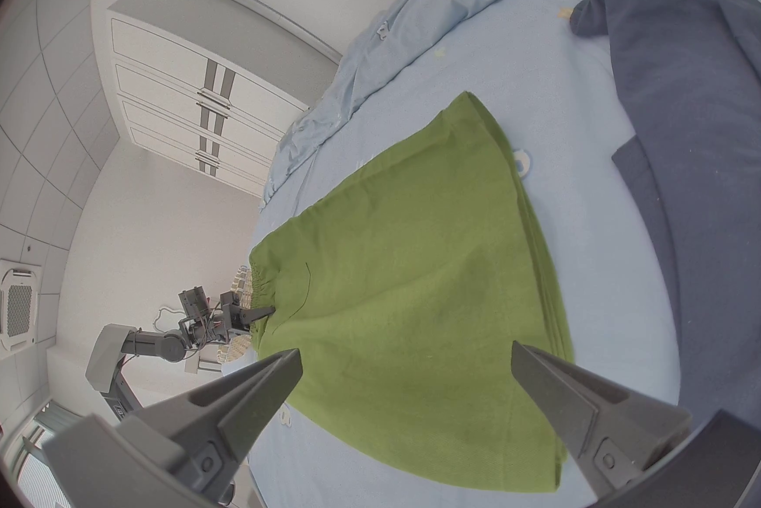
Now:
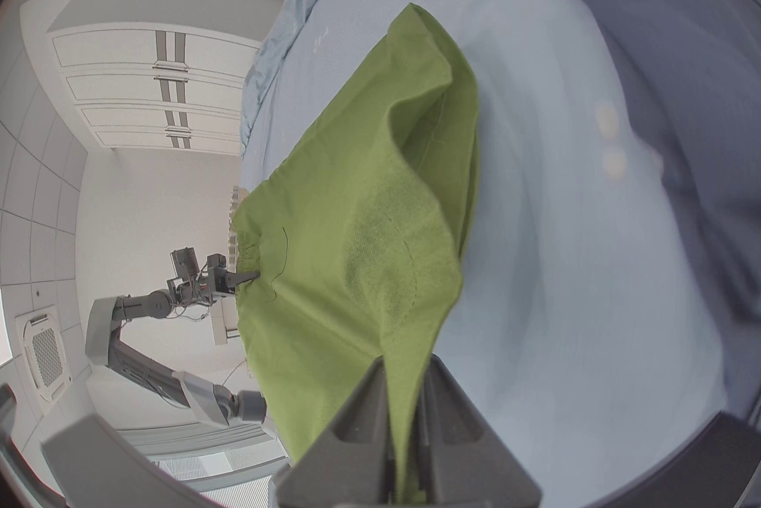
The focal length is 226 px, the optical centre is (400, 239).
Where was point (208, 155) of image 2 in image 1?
[231, 188]
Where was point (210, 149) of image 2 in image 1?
[234, 184]
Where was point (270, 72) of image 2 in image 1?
[305, 152]
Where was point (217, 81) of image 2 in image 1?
[256, 127]
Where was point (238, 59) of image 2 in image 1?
[282, 114]
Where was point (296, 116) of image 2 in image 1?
hidden
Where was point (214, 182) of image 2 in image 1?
[230, 215]
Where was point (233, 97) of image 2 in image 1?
[268, 146]
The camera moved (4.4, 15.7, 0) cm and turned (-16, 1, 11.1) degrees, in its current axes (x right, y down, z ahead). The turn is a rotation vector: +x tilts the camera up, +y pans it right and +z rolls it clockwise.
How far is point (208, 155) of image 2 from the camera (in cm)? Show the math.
In image 1: (231, 188)
Lens distortion: too large to triangulate
Estimated depth ≈ 197.5 cm
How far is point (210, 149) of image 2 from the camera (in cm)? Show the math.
In image 1: (234, 184)
Lens distortion: too large to triangulate
Estimated depth ≈ 180.3 cm
